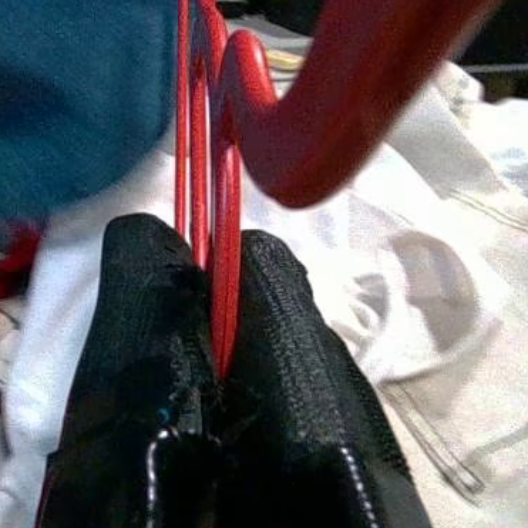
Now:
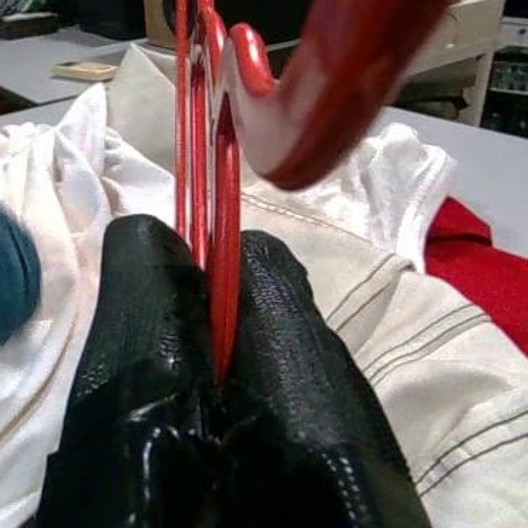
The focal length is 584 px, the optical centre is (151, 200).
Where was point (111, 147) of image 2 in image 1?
hidden
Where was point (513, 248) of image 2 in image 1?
out of view
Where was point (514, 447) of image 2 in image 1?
out of view
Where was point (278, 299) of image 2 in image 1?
on the gripper
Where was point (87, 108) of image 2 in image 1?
hidden
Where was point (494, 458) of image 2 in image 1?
out of view
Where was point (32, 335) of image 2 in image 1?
hidden
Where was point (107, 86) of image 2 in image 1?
hidden
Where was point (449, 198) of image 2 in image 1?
out of view
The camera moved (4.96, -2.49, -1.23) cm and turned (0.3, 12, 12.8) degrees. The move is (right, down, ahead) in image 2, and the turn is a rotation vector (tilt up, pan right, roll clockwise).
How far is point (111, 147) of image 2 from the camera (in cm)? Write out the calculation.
In image 1: hidden, so can't triangulate
Estimated depth ≈ 36.7 cm
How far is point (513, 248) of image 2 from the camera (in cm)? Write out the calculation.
In image 1: out of view, so can't triangulate
Estimated depth ≈ 40.4 cm
